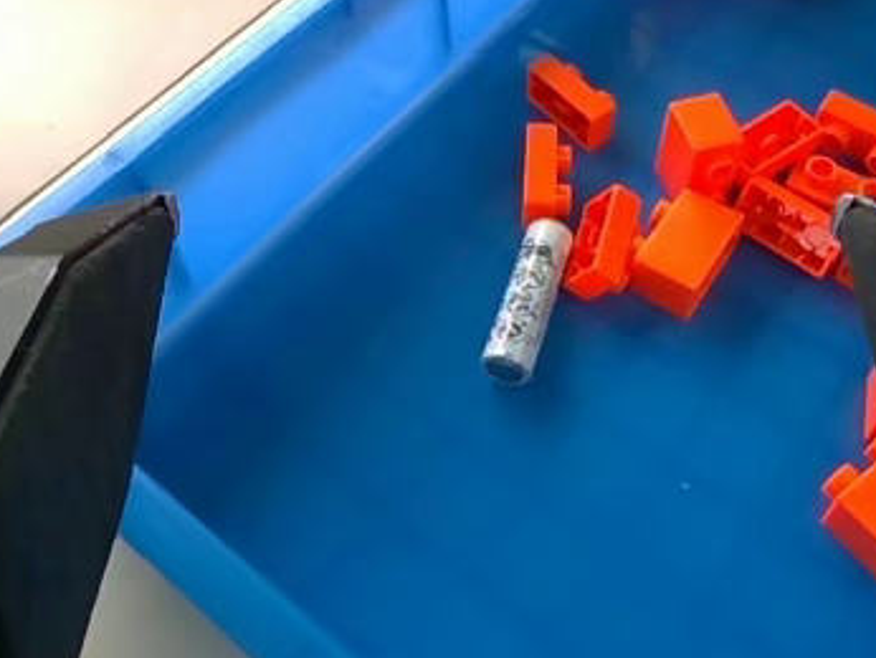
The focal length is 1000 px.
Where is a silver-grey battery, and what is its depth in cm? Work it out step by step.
Pixel: (538, 274)
Endpoints: (502, 380), (552, 220)
Span in the image = sqrt((552 - 502)^2 + (380 - 220)^2) = 168 px
Real span: about 4.3 cm
Depth = focal length * real span / span in the image = 1000 * 4.3 / 168 = 25.6 cm
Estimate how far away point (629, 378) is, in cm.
24.5
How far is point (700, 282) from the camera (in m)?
0.244
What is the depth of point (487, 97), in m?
0.307
